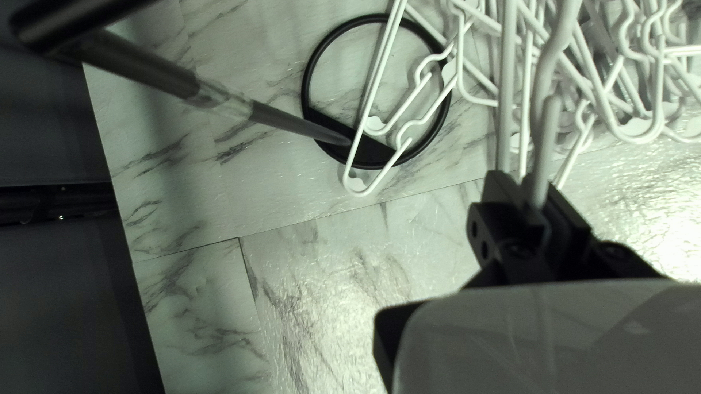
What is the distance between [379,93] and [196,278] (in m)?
0.310

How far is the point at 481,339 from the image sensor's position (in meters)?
0.074

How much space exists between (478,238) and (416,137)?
28.3 cm

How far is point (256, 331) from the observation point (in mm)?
478

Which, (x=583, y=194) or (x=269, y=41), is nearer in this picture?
(x=583, y=194)

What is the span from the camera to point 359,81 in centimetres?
43.0

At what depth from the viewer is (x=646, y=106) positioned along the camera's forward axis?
35.6 cm

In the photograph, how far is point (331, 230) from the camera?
44.8 centimetres

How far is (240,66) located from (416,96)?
8.08 inches

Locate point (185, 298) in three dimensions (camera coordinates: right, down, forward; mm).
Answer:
(-205, 113, 498)

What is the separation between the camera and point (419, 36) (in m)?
0.408

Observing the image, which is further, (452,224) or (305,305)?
(305,305)

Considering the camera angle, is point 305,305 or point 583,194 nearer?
point 583,194

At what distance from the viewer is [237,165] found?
18.52 inches

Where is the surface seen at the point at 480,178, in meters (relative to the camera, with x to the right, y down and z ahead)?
(0.131, -0.030, 0.406)

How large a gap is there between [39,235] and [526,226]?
2.036 ft

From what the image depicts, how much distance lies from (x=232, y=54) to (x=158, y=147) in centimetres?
14.7

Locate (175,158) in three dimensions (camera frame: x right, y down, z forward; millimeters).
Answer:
(-214, -60, 490)

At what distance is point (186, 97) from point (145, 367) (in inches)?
23.35

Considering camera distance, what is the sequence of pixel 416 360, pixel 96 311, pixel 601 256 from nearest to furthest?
1. pixel 416 360
2. pixel 601 256
3. pixel 96 311

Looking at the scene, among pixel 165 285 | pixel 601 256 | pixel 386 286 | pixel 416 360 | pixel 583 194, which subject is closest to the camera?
pixel 416 360

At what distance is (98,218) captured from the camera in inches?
24.31

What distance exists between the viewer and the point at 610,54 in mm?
356
